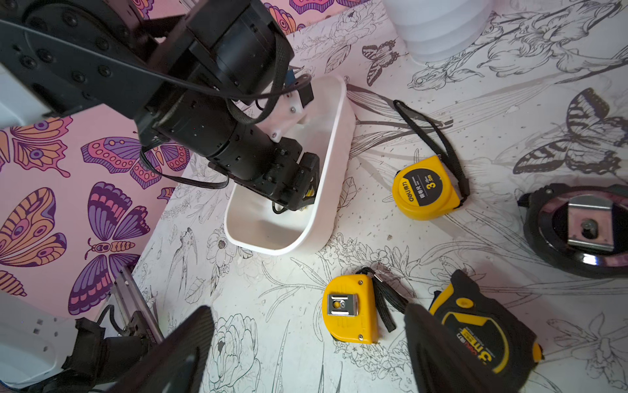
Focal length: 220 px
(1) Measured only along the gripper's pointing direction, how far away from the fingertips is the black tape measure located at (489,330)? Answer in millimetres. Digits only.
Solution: 34
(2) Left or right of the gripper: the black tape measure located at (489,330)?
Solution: right
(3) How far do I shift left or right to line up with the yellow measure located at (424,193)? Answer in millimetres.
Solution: right: 113
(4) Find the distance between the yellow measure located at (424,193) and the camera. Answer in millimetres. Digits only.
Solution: 219
